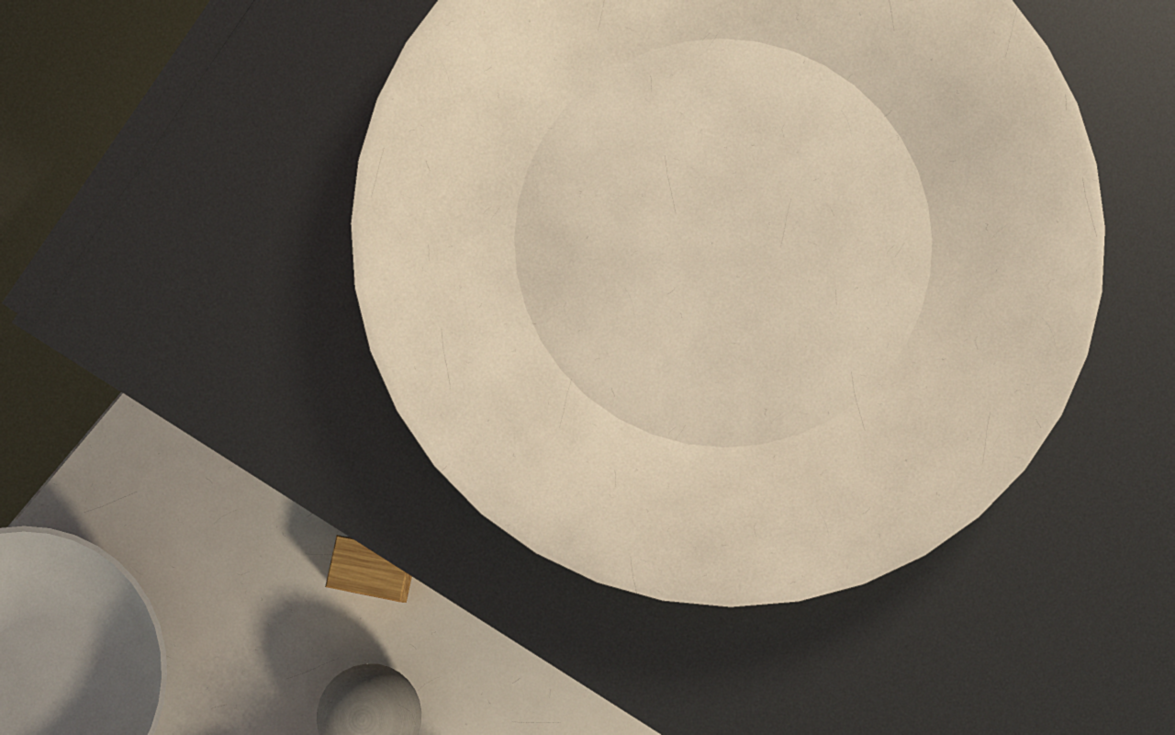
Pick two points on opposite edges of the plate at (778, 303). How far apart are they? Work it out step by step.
Real size: about 23.1 cm
Opposite edges: (359, 303), (1098, 303)
Size in the image = 1098 - 359 = 739 px
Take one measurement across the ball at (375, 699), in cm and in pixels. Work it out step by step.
Real size: about 5.2 cm
Opposite edges: (320, 699), (418, 699)
Size in the image = 418 - 320 = 98 px
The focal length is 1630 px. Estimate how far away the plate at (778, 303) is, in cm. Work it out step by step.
Depth = focal length * real size / size in the image = 1630 * 23.1 / 739 = 51.0 cm
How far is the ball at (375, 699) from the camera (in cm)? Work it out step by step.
Depth = focal length * real size / size in the image = 1630 * 5.2 / 98 = 86.5 cm
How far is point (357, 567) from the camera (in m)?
0.897
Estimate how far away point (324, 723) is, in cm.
87.0
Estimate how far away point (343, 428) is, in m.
0.527
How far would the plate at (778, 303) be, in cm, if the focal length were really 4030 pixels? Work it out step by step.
Depth = focal length * real size / size in the image = 4030 * 23.1 / 739 = 126.0 cm
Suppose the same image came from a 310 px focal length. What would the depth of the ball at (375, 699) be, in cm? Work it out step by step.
Depth = focal length * real size / size in the image = 310 * 5.2 / 98 = 16.4 cm
